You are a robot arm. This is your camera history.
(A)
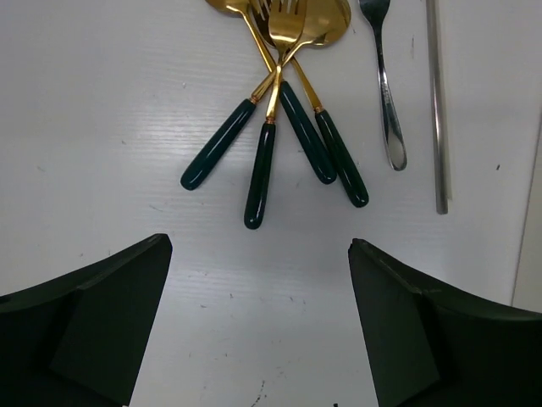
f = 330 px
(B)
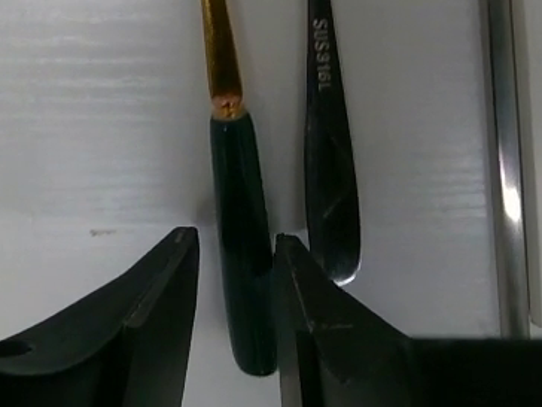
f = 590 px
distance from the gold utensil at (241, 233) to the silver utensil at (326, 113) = 0.04 m.
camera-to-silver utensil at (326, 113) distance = 0.14 m.
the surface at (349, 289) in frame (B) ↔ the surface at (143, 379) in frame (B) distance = 0.09 m.
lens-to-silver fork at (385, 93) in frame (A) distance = 0.25 m.
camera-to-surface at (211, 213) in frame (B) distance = 0.16 m.
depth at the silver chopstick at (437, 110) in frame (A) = 0.25 m.
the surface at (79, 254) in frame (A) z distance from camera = 0.27 m.
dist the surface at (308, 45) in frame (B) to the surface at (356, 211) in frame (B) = 0.04 m.
